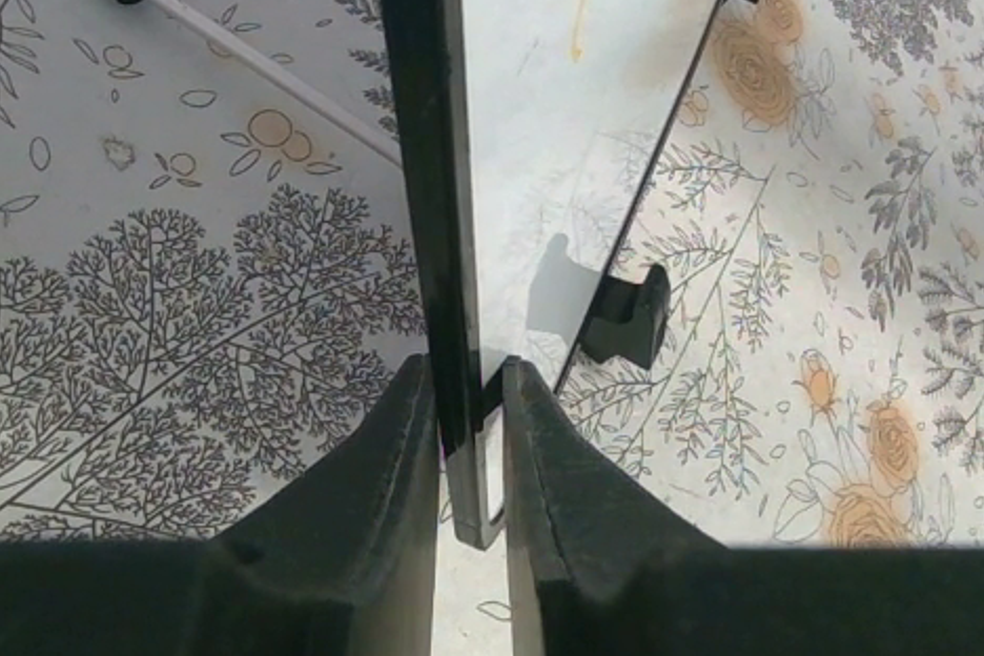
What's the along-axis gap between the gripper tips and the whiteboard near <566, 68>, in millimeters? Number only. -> 14
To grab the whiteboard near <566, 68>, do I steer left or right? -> right
